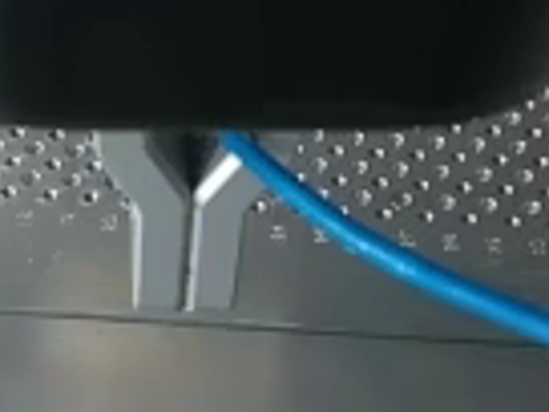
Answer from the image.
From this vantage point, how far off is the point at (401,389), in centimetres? 53.3 cm
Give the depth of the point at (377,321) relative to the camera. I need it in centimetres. 55.6 cm
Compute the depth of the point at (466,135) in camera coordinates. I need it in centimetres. 64.1 cm
